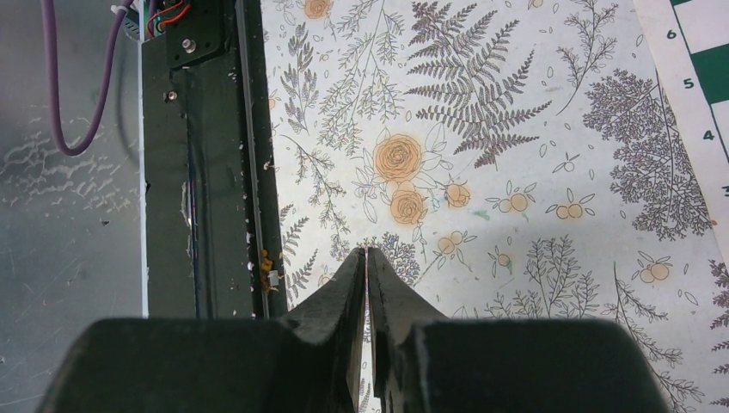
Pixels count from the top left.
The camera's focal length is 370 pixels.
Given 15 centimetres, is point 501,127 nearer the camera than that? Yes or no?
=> no
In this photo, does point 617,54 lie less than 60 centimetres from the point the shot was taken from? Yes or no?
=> yes
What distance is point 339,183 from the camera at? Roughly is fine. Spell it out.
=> thirty-two centimetres
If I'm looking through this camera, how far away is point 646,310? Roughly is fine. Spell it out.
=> twenty-three centimetres
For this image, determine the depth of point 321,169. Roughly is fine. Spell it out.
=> thirty-two centimetres
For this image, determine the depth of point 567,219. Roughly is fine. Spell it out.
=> twenty-five centimetres
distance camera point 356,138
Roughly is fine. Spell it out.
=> thirty-two centimetres
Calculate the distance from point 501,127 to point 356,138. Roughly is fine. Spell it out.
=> twelve centimetres
